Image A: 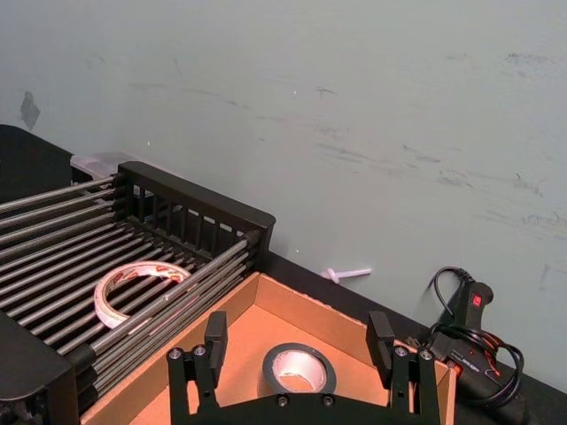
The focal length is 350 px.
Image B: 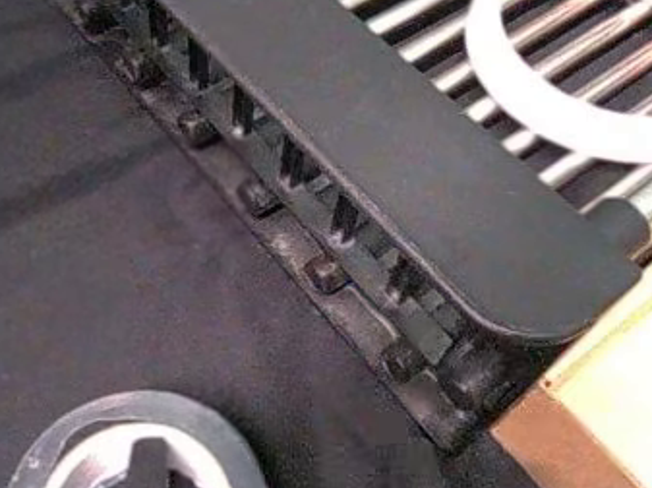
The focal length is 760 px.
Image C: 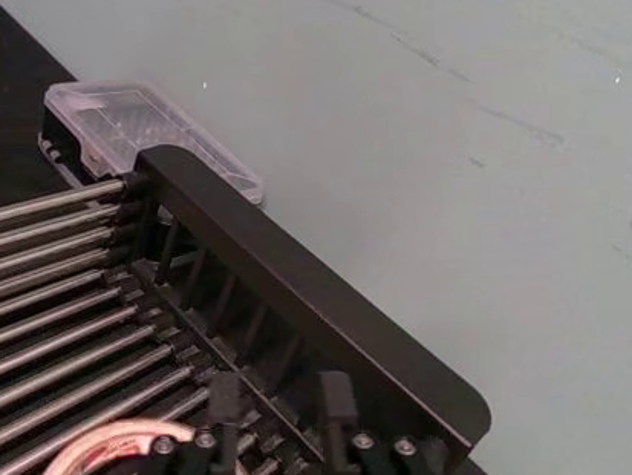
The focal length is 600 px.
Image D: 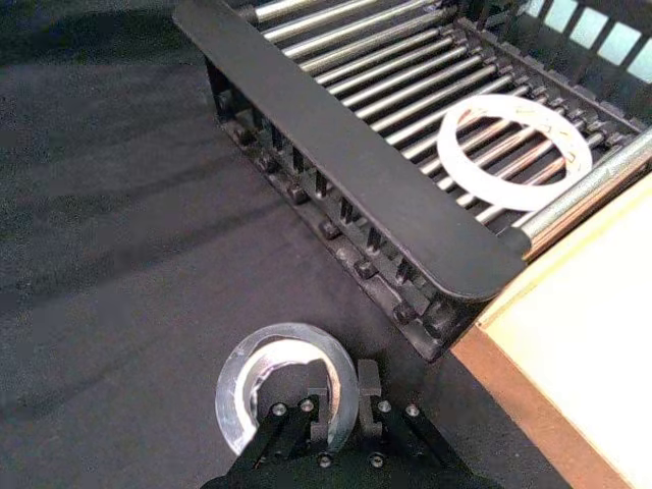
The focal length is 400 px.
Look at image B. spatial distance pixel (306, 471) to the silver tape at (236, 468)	2.4 cm
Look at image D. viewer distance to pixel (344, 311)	21.0 cm
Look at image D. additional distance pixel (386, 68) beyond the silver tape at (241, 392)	14.1 cm
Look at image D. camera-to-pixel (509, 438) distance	18.0 cm
